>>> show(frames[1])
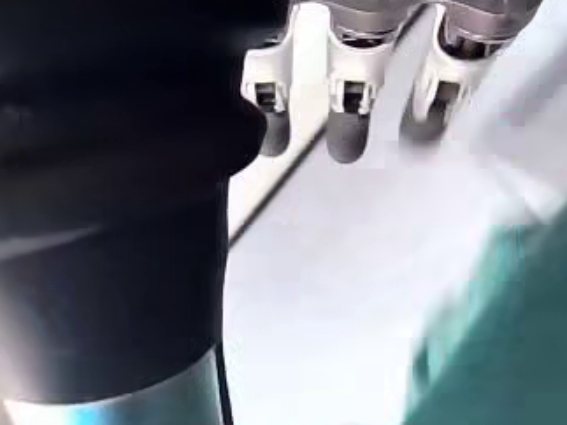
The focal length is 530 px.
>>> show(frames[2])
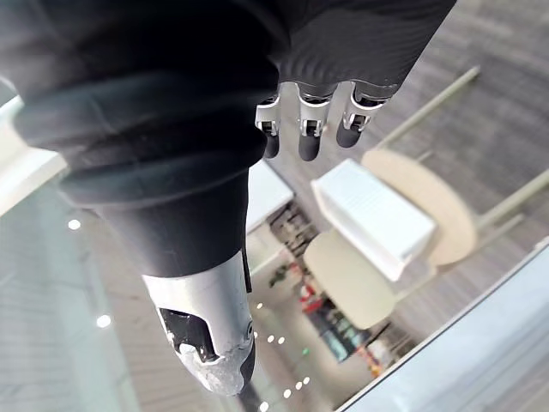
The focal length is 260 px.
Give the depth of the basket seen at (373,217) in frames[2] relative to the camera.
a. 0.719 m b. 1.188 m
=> a
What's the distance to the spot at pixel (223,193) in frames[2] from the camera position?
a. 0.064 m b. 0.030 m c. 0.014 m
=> a
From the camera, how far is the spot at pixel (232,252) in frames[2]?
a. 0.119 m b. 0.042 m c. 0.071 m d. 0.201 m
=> c
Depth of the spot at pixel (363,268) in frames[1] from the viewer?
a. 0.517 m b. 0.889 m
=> a
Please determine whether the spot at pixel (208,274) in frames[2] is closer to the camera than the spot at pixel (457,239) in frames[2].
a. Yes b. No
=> a
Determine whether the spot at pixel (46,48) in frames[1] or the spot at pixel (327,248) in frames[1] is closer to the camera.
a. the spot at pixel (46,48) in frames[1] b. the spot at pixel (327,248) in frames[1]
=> a
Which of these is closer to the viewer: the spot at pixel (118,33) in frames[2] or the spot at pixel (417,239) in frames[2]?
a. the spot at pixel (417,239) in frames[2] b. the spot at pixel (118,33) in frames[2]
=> b
